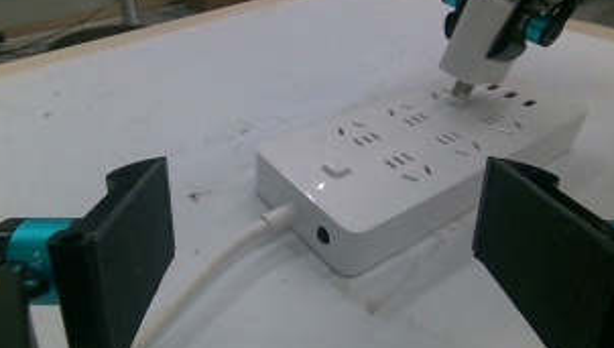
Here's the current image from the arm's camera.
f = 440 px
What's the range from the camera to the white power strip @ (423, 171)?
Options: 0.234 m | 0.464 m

0.234 m

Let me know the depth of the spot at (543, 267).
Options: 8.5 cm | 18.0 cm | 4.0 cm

8.5 cm

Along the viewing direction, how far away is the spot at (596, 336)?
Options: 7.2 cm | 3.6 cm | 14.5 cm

7.2 cm

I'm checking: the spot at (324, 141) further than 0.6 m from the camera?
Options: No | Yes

No

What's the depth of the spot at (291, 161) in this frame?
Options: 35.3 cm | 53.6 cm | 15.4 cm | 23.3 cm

23.3 cm

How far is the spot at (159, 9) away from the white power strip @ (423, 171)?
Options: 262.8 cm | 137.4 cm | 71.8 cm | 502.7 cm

262.8 cm

